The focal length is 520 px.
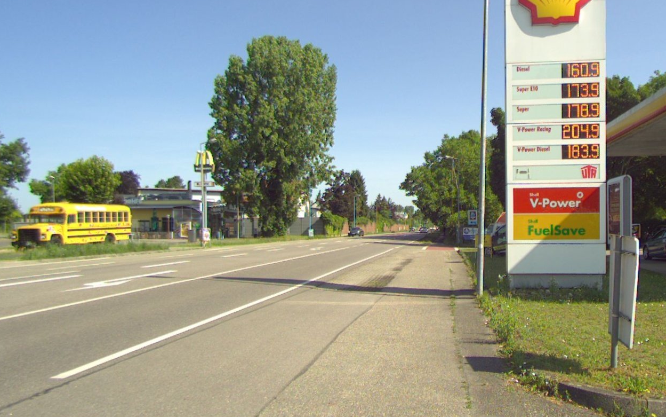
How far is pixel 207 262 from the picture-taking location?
60.2ft

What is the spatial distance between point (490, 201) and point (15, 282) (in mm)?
50272

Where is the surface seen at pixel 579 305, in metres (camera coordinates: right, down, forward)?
(4.03, 1.53, 8.12)

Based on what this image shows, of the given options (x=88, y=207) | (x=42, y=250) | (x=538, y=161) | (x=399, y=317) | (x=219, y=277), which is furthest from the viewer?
(x=88, y=207)

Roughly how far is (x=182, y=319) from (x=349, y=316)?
243cm

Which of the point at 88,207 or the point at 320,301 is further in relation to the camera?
the point at 88,207

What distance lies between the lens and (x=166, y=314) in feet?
27.2

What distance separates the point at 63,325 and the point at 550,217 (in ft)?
28.6

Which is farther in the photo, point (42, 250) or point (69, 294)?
point (42, 250)

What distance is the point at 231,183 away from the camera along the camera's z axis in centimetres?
6786

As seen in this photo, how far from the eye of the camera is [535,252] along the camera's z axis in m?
10.5

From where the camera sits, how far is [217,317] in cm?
808

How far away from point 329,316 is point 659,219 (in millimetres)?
39161

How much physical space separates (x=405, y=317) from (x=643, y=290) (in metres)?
5.33

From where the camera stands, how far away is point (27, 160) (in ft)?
251

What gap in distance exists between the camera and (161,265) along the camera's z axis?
17021mm

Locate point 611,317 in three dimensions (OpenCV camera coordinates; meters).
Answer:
(2.73, 1.03, 4.81)

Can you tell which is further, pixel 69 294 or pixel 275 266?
pixel 275 266

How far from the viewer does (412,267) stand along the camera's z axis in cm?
1707

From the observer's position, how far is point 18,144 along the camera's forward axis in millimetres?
77121

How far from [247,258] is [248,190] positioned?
158ft

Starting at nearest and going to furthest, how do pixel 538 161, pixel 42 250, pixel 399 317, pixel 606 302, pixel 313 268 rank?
pixel 606 302, pixel 399 317, pixel 538 161, pixel 313 268, pixel 42 250

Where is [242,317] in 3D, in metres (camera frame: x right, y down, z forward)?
(-1.31, 1.55, 7.99)
